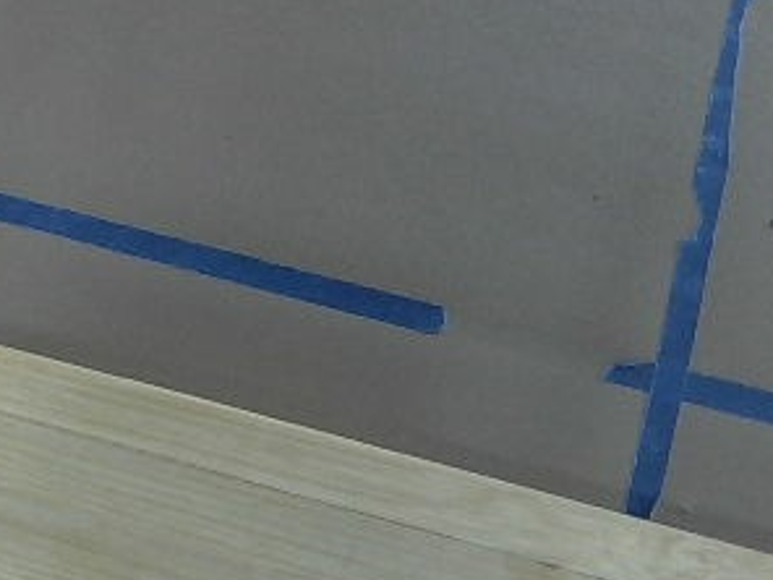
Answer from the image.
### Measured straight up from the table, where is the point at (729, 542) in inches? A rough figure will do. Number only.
0

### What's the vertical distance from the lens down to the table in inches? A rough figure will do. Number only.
16

